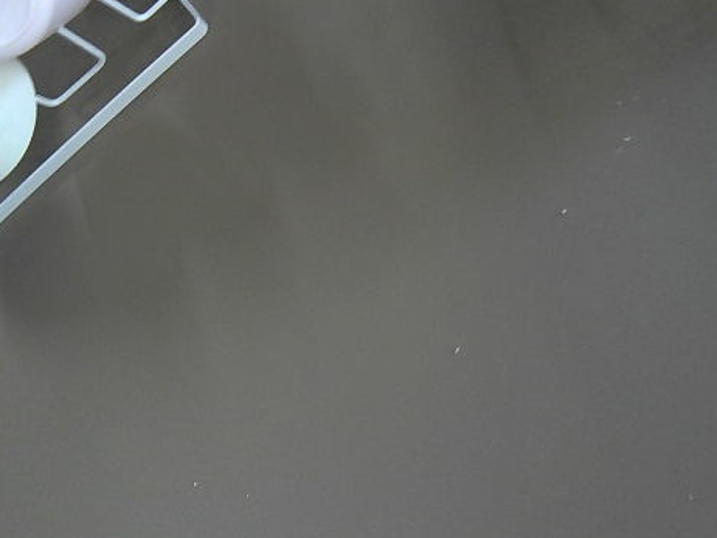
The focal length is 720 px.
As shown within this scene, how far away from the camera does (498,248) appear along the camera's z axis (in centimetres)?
38.3

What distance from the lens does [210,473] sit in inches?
15.74

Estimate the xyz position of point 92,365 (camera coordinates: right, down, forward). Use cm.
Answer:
(-15.4, 5.6, 41.0)

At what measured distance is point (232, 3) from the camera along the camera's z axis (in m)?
0.404

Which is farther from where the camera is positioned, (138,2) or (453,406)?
(138,2)

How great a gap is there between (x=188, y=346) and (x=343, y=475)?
0.110m

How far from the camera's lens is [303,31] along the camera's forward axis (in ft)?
1.308

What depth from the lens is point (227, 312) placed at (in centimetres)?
40.1

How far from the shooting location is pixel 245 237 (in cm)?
40.0

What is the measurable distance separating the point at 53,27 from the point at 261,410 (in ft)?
0.727

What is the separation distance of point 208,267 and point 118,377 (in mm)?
82

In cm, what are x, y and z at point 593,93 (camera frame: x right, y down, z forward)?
(12.1, -9.1, 37.9)

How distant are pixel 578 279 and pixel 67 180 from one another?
29.2cm

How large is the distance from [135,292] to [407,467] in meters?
0.179

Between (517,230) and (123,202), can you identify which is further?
(123,202)

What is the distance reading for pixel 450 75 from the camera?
0.388m

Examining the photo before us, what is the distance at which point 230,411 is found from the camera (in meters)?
0.399

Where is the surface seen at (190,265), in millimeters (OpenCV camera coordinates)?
(-95, -2, 404)

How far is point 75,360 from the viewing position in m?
0.411

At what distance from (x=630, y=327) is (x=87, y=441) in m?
0.302
